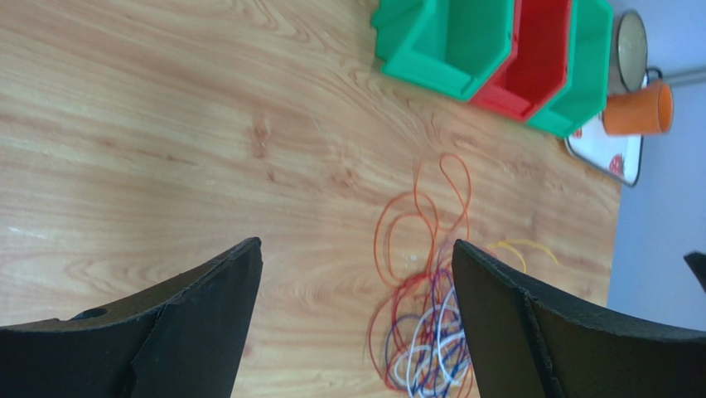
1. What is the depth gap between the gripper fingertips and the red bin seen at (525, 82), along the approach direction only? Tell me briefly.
33.1 centimeters or so.
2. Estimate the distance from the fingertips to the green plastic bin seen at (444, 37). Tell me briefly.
Estimated at 34.5 centimeters.
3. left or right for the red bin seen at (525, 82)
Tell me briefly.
Looks like right.
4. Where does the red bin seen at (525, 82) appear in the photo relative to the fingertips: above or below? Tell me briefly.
In the photo, the red bin seen at (525, 82) is above the fingertips.
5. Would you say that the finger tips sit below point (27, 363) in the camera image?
No.
